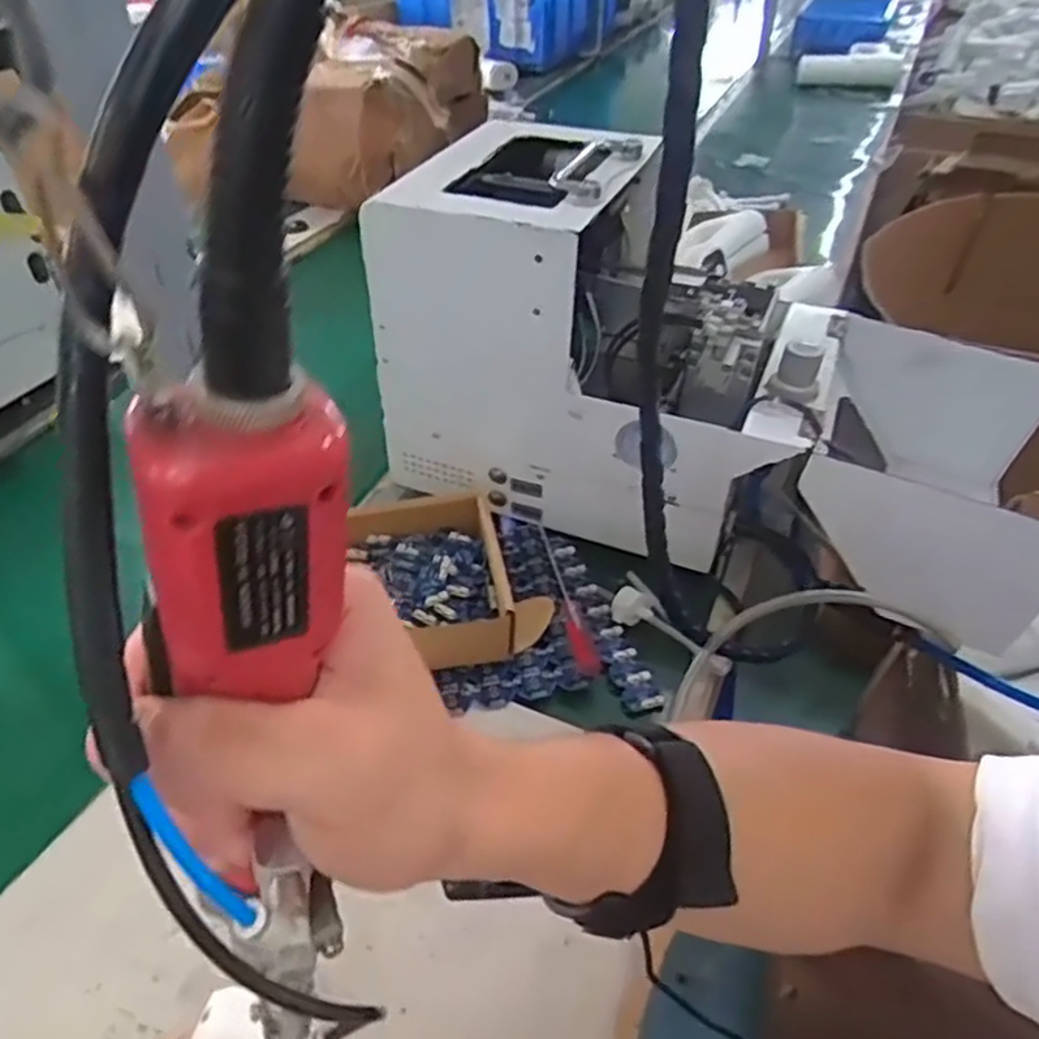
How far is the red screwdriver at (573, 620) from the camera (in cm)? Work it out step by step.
Opposite edges: (536, 523), (596, 676)
True size across the line of sight ≈ 13.0 cm
Size in pixels = √((596 - 536)² + (676 - 523)²) = 164 px
Focal length ≈ 790 px
Depth = focal length × true size / size in pixels = 790 × 13.0 / 164 = 62.6 cm
